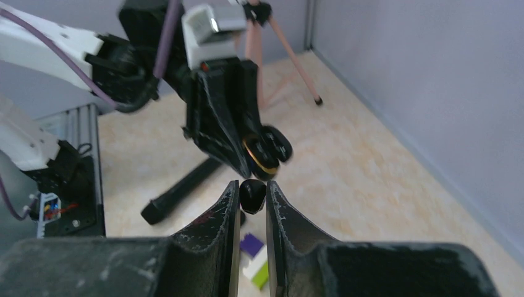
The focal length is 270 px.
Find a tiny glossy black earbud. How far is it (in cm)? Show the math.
Location: (251, 193)
Opposite edges: (252, 179), (252, 214)
Span in pixels = 214 − 179 = 35 px
Actual span ≈ 1.8 cm
Depth = focal length × actual span / span in pixels = 270 × 1.8 / 35 = 13.9 cm
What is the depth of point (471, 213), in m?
0.55
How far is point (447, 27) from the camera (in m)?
0.49
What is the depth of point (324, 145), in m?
0.67
